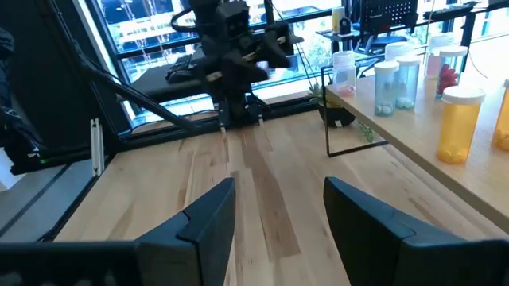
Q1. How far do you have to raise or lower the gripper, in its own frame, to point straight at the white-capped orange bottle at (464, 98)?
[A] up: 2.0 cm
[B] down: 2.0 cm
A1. A

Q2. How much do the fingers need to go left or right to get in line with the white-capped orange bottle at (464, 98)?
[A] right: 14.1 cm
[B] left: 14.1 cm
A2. A

